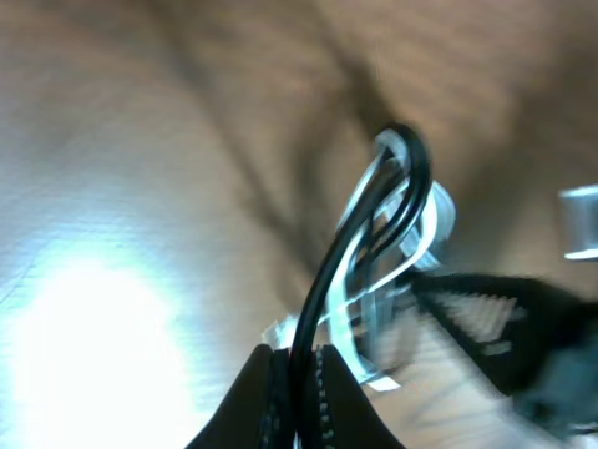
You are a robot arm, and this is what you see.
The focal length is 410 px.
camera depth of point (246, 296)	21.9 centimeters
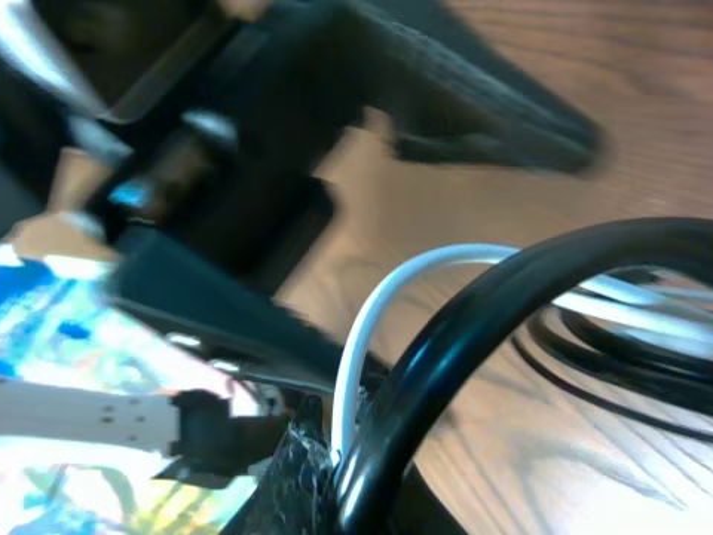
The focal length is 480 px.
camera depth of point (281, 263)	15.8 centimeters
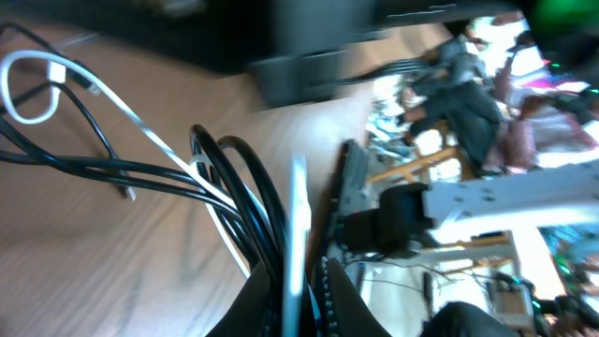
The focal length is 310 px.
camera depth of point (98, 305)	25.1 centimeters
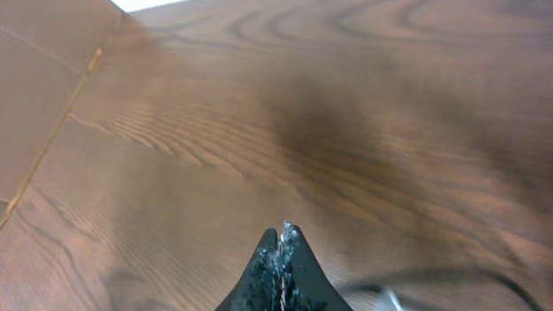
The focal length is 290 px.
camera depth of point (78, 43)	76.3 centimeters
